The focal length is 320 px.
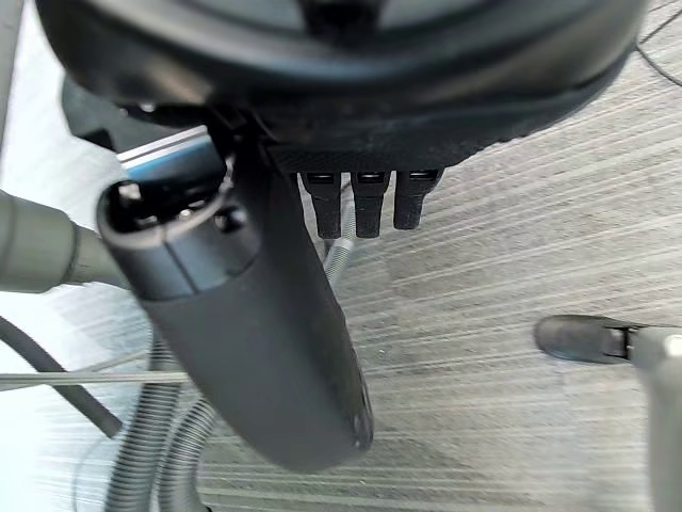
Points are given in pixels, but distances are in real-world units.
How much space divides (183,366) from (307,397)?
2.5cm

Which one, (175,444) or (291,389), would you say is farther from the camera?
(175,444)

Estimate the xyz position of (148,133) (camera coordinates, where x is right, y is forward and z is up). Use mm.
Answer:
(-31, 50, 20)

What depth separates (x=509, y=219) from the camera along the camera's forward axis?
1.875 feet

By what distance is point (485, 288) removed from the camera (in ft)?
1.890

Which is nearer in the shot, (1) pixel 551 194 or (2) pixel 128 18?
(2) pixel 128 18

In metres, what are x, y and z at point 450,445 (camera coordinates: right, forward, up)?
(0.185, 0.572, -0.321)

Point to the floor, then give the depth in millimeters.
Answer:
(512, 213), 571 millimeters

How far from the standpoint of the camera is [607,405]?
48.2 cm

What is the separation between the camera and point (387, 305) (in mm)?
655

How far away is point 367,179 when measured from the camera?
13.0cm

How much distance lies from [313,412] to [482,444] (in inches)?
23.71

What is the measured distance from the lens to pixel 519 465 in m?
0.523

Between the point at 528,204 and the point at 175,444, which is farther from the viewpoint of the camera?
the point at 528,204

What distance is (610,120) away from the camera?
52.2 cm

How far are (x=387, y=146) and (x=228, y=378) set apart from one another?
0.055 metres

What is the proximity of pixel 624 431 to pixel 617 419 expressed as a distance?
0.059ft

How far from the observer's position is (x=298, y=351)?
2.49 inches
